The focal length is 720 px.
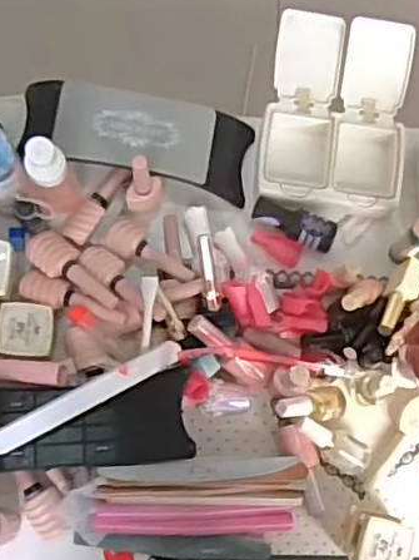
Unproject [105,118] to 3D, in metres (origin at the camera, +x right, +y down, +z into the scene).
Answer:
(-0.091, -0.141, 0.678)

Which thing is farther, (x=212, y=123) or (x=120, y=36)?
(x=120, y=36)

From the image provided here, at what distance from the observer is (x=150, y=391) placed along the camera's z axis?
62.4 centimetres

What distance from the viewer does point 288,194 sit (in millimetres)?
686

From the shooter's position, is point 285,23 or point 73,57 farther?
point 73,57

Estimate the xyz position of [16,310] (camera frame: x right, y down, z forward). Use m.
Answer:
(-0.166, 0.028, 0.644)

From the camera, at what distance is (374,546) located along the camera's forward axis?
57.4cm

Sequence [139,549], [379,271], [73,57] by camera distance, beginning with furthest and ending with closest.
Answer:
[73,57]
[379,271]
[139,549]

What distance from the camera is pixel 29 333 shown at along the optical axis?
64.1cm

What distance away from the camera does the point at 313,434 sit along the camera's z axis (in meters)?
0.63

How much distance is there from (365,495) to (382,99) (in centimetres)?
37.9

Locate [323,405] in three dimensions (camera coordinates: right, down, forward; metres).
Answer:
(0.102, 0.113, 0.634)

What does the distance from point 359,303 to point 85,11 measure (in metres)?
1.25

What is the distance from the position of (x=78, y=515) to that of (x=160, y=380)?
13.7cm

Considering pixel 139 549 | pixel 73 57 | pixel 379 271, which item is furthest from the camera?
pixel 73 57

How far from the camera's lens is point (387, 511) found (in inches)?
25.60

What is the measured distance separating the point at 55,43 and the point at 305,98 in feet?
3.61

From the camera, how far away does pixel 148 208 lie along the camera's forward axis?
0.69 meters

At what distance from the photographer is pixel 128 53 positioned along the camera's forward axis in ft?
5.57

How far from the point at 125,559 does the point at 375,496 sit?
0.24m

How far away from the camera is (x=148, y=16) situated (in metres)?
1.68
